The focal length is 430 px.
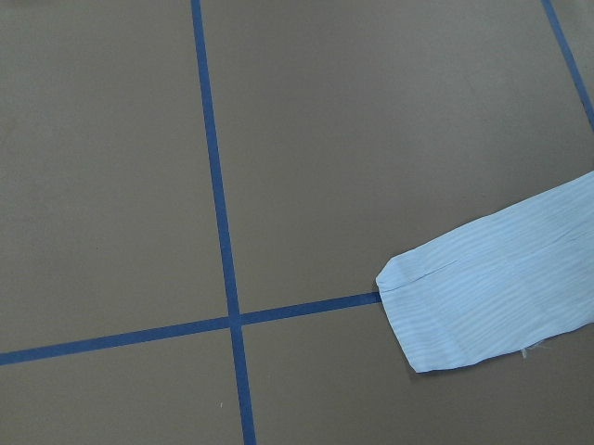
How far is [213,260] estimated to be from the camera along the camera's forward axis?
0.400 meters

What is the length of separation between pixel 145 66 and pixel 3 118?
5.85 inches

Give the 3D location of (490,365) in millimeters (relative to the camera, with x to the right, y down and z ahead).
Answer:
(173, 126, 386)

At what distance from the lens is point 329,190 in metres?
0.423

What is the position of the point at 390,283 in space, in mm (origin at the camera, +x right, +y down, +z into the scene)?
(85, 54, 398)

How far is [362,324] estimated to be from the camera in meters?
0.391

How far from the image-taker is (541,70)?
47.1 centimetres

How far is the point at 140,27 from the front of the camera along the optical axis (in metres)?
0.463

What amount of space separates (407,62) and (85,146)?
34.4 centimetres

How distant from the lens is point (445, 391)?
37.9cm

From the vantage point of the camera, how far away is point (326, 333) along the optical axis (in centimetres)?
38.7

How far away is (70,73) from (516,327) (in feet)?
1.654

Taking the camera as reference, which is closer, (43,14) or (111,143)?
(111,143)

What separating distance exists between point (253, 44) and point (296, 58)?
49mm

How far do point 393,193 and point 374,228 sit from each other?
1.65 inches

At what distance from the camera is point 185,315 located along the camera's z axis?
0.386 metres

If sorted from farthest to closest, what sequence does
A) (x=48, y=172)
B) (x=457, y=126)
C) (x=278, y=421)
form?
(x=457, y=126), (x=48, y=172), (x=278, y=421)

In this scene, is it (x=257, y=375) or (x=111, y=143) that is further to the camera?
(x=111, y=143)

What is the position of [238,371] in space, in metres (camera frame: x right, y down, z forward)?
(-0.052, 0.127, 0.376)

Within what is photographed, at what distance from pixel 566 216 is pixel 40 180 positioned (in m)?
0.513

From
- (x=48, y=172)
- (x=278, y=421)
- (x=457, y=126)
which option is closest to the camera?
(x=278, y=421)

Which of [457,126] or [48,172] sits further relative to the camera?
[457,126]

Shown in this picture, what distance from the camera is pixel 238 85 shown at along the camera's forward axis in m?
0.449
